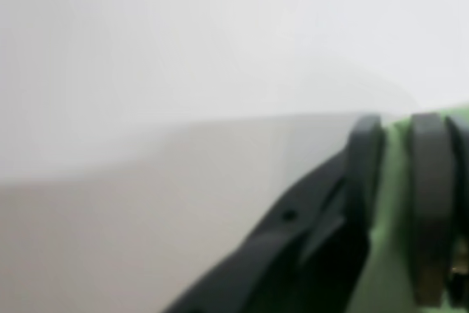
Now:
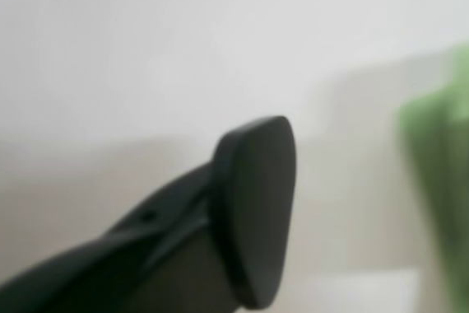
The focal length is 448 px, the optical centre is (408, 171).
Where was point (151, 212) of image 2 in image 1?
on the gripper
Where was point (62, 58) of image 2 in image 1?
out of view
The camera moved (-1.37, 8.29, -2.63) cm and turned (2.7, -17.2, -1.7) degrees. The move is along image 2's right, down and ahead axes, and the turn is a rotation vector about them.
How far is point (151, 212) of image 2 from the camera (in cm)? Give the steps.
Same point in image 1: it moves with the camera, so can't triangulate
Depth ≈ 7.8 cm
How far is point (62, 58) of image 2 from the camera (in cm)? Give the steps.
Same point in image 1: out of view, so can't triangulate
Depth ≈ 21.5 cm
